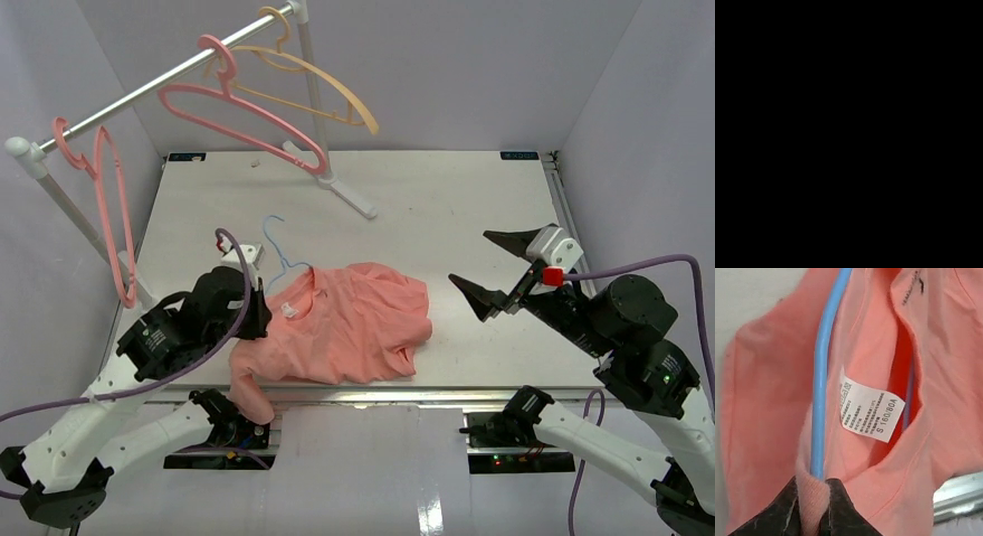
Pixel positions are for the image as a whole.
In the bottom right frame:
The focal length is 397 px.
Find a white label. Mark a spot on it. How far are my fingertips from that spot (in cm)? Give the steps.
Where the fingertips would meet: pixel (817, 484), depth ≈ 14.9 cm
White label: pixel (871, 406), depth ≈ 18.5 cm
Ahead = object depth - fingertip depth = 18.5 - 14.9 = 3.6 cm
Right of the fingertips ≈ 2.4 cm
Down from the fingertips ≈ -3.2 cm
Straight-line distance = √(ahead² + right² + down²) = √(3.6² + 2.4² + (-3.2)²) = 5.4 cm
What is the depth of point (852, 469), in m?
0.176
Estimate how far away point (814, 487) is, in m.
0.117
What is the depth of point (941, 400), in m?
0.348
